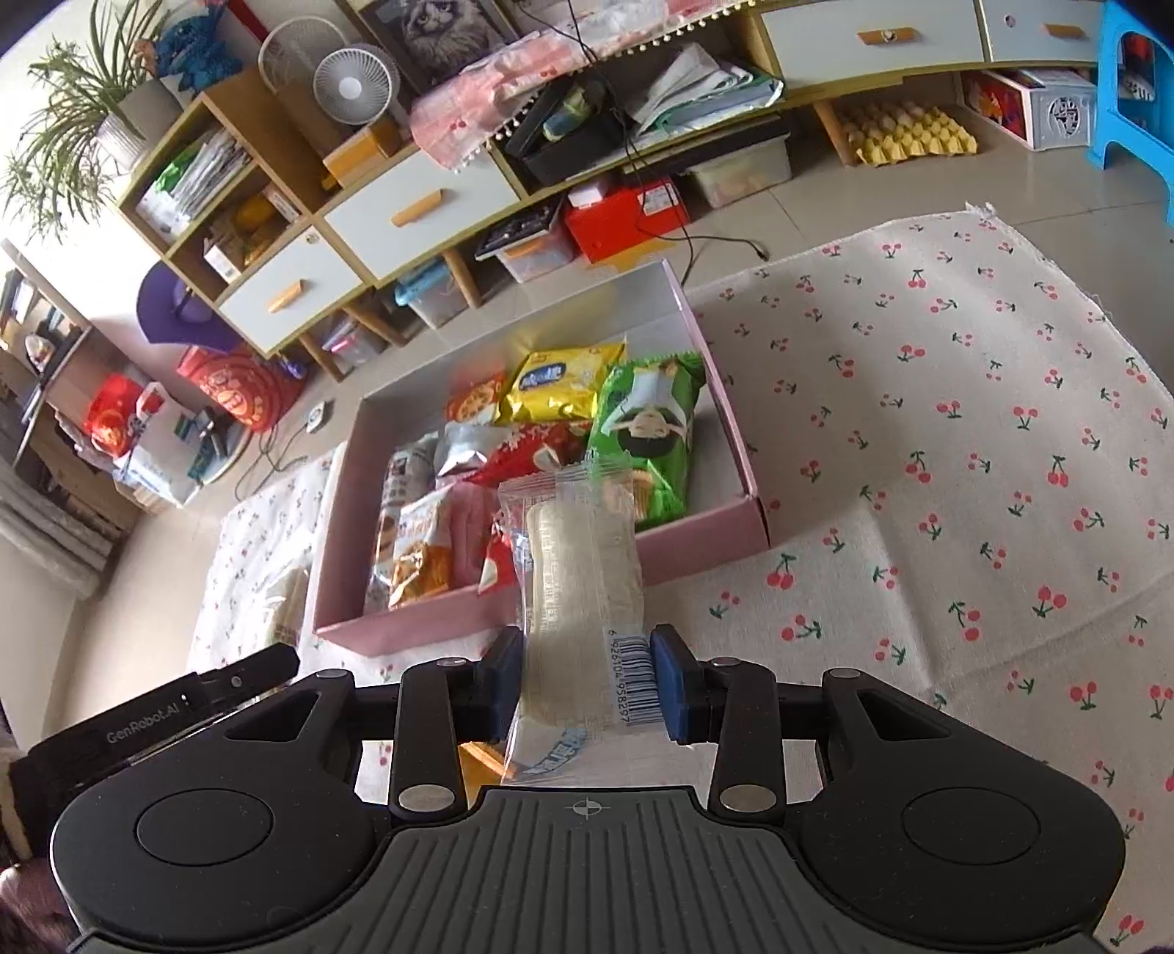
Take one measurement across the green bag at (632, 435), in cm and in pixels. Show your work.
True size: about 4.8 cm
Endpoints: (592, 429), (690, 444)
Apparent size = sqrt((690 - 592)^2 + (444 - 429)^2) = 99 px
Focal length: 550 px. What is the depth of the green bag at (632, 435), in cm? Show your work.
Depth = focal length * true size / apparent size = 550 * 4.8 / 99 = 26.7 cm
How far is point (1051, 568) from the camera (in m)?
0.173
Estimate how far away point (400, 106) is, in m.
0.863
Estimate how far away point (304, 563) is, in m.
0.403
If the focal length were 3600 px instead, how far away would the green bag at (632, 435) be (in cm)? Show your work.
Depth = focal length * true size / apparent size = 3600 * 4.8 / 99 = 174.5 cm
